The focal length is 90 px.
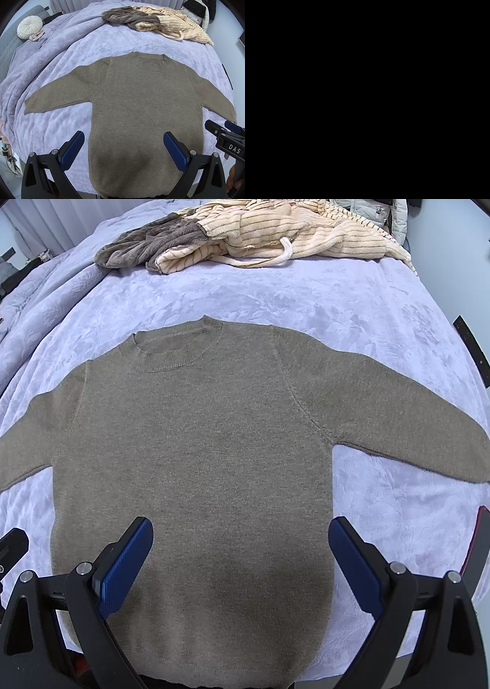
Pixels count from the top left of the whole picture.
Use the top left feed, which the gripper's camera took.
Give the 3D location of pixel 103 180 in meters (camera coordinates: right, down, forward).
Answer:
(-0.060, 0.238, 0.218)

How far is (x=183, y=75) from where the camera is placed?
32.1 cm

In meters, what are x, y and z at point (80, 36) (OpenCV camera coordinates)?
(-0.246, -0.396, 0.407)

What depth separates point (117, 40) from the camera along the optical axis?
15.22 inches

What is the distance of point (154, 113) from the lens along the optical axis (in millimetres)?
281

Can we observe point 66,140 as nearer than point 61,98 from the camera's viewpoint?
Yes

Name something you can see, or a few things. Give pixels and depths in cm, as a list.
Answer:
- flat brown sweater (145,107): 28.8 cm

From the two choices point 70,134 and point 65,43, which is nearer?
point 70,134

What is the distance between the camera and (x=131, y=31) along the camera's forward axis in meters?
0.411

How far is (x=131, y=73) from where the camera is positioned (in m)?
0.327

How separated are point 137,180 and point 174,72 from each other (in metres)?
0.415

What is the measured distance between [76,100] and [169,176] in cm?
40.9

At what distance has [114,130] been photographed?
27.0 cm

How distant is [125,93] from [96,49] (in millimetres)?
260

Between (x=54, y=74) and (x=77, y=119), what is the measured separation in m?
0.254

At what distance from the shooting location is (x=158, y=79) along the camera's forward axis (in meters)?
0.320

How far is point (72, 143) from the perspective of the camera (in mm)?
81
